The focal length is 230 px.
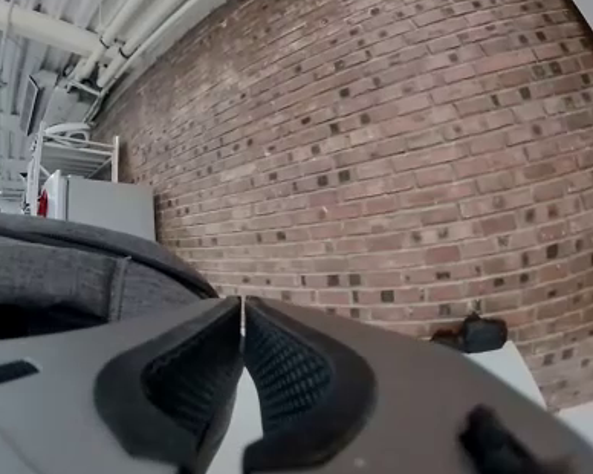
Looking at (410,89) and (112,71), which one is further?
(112,71)

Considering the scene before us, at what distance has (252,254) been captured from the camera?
3.206 feet

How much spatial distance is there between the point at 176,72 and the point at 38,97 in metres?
1.71

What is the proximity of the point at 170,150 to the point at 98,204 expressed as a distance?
0.53 meters

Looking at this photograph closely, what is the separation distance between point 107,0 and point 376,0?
1842mm

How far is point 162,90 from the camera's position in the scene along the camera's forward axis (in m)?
1.18

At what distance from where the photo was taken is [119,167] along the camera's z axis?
58.65 inches

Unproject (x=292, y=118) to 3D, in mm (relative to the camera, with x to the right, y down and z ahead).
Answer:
(-1, -460, 831)

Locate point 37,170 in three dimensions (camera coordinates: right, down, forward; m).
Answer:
(-1.596, -0.326, 0.839)

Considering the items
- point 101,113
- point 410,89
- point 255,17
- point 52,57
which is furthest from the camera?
point 101,113

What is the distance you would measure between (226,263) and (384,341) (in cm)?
102.7

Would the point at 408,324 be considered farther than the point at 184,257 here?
No

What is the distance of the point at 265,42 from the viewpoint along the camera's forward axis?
0.83 metres

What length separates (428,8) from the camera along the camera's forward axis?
55.1cm

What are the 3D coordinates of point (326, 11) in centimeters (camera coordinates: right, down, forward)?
(18.0, -91.3, 69.4)

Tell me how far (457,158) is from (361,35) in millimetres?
556

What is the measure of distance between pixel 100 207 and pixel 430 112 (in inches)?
56.45

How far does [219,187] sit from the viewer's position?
1.02m

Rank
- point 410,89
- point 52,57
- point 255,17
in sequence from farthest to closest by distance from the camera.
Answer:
point 52,57, point 255,17, point 410,89

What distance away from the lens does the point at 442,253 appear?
691 millimetres

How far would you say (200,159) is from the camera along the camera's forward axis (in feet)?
3.48

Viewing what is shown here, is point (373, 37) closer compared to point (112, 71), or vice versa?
point (373, 37)

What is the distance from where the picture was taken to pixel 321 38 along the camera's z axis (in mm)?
728
